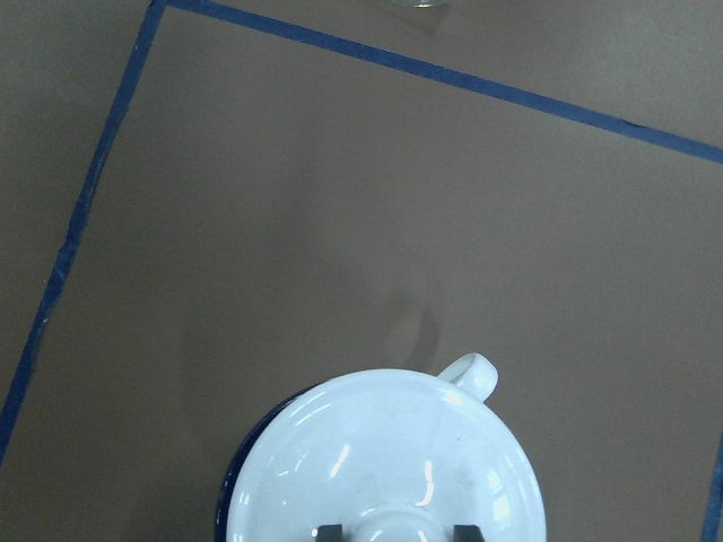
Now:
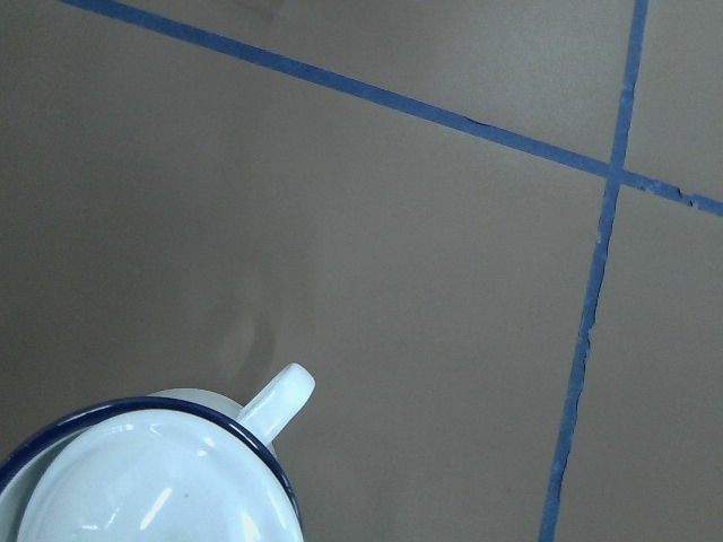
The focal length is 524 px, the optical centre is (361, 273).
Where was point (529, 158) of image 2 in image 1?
[687, 159]
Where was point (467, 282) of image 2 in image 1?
[625, 282]
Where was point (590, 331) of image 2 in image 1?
out of view
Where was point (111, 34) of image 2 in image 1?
[292, 55]
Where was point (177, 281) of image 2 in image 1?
[352, 277]
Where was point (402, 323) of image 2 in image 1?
[561, 321]
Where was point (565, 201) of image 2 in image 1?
out of view
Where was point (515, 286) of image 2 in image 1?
[675, 286]
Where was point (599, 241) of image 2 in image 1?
out of view
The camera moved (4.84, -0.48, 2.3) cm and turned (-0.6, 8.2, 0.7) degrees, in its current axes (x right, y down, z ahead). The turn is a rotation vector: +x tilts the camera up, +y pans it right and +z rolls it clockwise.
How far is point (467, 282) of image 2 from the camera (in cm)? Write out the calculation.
Same point in image 1: (625, 282)
Lens distortion: small
Corrected for the turn = (625, 282) rotated by (0.6, -8.2, -0.7) degrees = (537, 274)
Parallax in x = 537 - 467 = 70 px
Pixels from centre = 537 - 361 = 176 px
Depth = (focal length * move right - pixels from centre * move ahead) / parallax = (524 * 4.84 - 176 * 2.3) / 70 = (2536.16 - 404.8) / 70 = 2131.36 / 70 = 30.4 cm
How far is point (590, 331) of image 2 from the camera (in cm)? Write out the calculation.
Same point in image 1: out of view, so can't triangulate
Depth by eye ~ 31.6 cm
